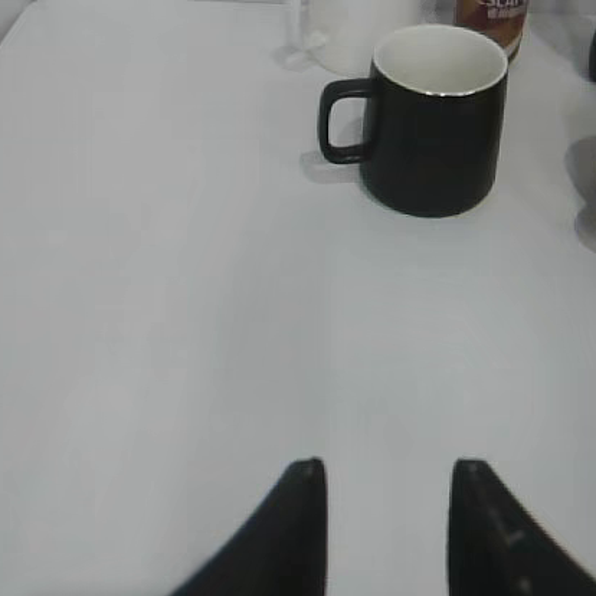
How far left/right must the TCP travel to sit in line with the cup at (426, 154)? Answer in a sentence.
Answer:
To line the gripper up with the cup at (426, 154), it needs to move 27 mm to the right.
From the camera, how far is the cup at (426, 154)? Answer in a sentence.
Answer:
The camera is separated from the cup at (426, 154) by 409 mm.
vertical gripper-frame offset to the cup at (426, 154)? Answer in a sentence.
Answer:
The up/down offset of the cup at (426, 154) from the tool axis, in the tool frame, is 19 mm up.
